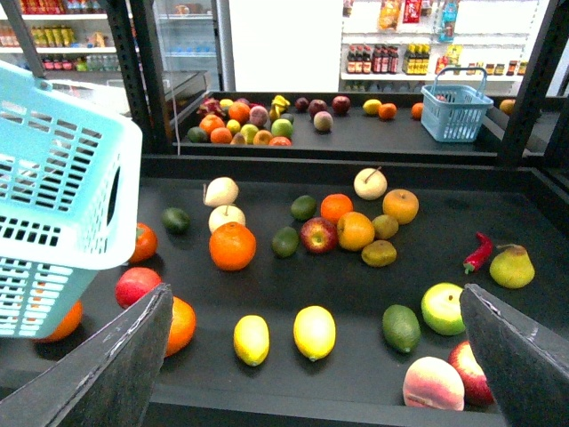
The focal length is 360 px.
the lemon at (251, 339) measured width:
58 mm
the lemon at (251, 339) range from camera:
550 mm
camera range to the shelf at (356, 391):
519 mm
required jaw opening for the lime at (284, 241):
57 mm
